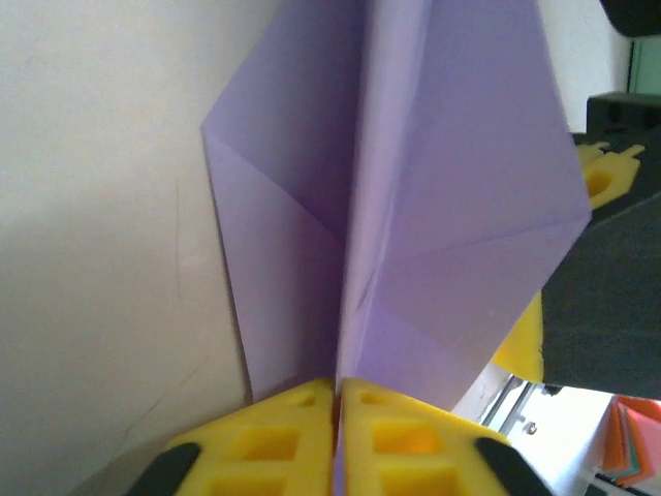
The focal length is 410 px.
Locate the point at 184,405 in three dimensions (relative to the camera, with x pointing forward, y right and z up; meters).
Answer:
(0.085, -0.031, -0.033)

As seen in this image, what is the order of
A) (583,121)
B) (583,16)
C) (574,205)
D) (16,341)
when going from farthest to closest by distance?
1. (583,121)
2. (583,16)
3. (574,205)
4. (16,341)

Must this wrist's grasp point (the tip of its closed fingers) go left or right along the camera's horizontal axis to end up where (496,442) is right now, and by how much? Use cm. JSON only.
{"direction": "right", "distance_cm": 2.4}

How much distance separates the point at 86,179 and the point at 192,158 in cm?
1.8

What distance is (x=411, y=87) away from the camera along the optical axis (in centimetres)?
8.6

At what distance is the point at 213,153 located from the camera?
0.076 metres

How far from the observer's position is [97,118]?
0.062m

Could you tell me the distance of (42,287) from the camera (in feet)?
0.203

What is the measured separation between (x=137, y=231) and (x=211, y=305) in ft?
0.072

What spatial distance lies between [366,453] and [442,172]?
5.8 cm

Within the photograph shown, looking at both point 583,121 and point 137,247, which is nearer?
point 137,247

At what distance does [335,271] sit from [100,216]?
53 millimetres

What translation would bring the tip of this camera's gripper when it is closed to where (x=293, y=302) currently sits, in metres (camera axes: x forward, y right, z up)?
(0.002, -0.010, 0.022)

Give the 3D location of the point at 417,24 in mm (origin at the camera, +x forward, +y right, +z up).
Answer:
(82, 18, 45)

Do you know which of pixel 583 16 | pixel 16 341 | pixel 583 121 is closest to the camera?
pixel 16 341

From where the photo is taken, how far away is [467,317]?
98 millimetres

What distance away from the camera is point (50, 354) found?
0.212 ft

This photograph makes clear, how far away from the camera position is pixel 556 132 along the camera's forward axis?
81mm

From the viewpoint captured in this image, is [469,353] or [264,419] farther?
[469,353]

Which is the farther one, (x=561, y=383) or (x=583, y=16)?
(x=583, y=16)

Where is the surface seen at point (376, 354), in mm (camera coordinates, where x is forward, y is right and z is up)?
(105, 12, -28)

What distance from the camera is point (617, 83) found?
0.841 feet

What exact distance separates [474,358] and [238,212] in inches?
2.69

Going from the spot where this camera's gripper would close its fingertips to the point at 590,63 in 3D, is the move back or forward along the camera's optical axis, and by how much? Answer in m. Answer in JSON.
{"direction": "forward", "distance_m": 0.120}

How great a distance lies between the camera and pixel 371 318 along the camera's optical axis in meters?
0.102

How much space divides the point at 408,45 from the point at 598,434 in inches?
27.46

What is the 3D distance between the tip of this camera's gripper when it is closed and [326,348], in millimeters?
15
